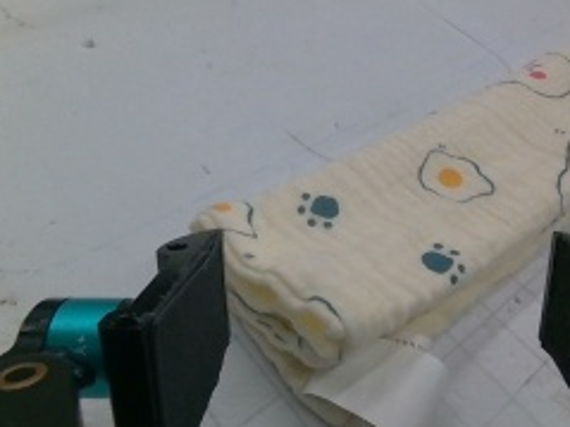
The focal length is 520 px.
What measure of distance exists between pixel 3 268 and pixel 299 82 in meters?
0.15

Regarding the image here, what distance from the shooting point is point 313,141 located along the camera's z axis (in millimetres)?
232

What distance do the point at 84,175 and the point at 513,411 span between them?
0.18m

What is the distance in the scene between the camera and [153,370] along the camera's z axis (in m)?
0.06

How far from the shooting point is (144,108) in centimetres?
23.7

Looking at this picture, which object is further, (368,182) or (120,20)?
(120,20)

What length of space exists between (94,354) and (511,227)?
15.3cm

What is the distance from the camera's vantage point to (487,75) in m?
0.28

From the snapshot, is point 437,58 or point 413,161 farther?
point 437,58

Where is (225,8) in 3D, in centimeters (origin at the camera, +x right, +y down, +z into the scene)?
(-3.2, -11.3, 29.7)

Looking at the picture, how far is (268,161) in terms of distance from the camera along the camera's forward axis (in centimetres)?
22.2

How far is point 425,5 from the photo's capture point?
32.4 centimetres

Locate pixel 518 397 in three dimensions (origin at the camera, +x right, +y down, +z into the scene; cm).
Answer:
(7.6, 6.0, 15.9)

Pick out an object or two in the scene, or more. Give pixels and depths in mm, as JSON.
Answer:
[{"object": "white label", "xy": [380, 390], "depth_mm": 141}]

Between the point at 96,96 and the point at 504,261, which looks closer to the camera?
the point at 504,261

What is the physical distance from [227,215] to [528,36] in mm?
248

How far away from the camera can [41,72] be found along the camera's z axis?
9.71 inches

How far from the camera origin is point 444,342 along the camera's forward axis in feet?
0.56
